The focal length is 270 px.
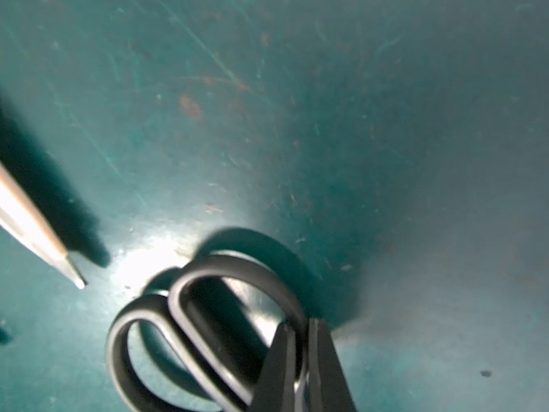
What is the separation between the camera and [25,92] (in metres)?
0.088

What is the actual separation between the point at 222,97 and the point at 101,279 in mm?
78

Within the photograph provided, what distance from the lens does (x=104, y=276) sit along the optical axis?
0.107 metres

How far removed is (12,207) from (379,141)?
11.5 centimetres

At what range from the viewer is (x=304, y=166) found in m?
0.087

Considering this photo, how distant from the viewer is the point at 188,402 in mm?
117

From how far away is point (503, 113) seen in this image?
0.076 meters

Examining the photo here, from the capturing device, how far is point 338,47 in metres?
0.076

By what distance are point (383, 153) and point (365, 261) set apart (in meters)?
0.035

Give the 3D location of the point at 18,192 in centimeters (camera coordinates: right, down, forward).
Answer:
(-8.0, -0.4, 8.9)

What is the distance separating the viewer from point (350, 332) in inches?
4.11

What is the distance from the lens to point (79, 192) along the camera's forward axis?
0.097 meters

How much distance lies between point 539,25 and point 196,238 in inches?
4.66

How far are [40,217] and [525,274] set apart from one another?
162 millimetres

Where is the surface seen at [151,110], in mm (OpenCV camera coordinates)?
(-38, -28, 86)

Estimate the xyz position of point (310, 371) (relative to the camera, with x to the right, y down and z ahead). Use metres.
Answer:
(0.010, 0.041, 0.076)

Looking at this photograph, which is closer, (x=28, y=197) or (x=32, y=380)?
(x=28, y=197)

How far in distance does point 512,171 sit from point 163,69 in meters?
0.111

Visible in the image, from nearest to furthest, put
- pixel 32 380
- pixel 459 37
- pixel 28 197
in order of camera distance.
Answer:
pixel 459 37, pixel 28 197, pixel 32 380

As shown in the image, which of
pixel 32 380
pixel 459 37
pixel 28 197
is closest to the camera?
pixel 459 37

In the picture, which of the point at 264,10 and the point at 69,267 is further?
the point at 69,267

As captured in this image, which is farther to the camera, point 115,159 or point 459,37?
point 115,159

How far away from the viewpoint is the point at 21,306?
115 millimetres
